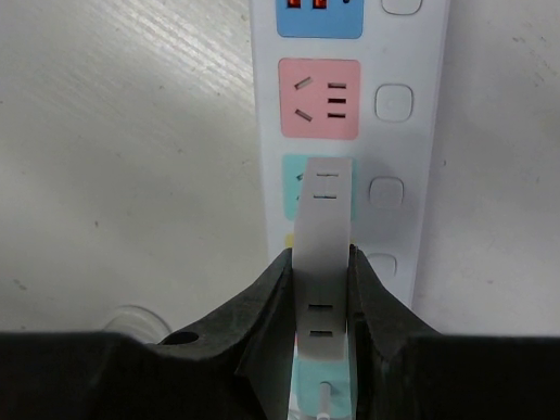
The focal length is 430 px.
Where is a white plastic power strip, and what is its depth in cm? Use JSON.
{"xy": [354, 96], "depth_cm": 17.7}
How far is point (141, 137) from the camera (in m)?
0.226
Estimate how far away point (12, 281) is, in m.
0.281
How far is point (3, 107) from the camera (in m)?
0.225
